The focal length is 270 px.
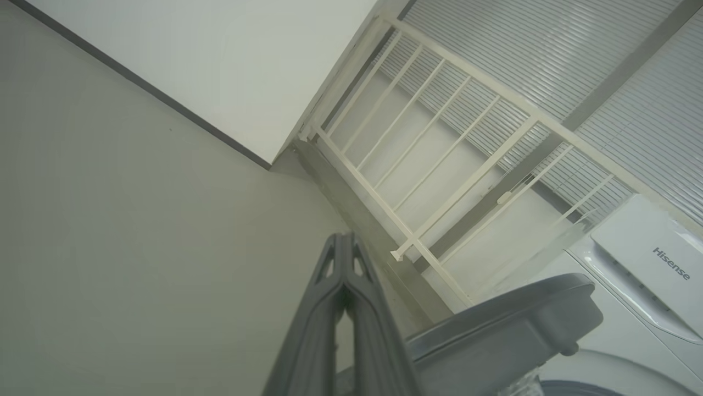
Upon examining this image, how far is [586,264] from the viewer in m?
0.396

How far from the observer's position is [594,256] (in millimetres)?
391

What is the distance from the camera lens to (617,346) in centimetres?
37.6
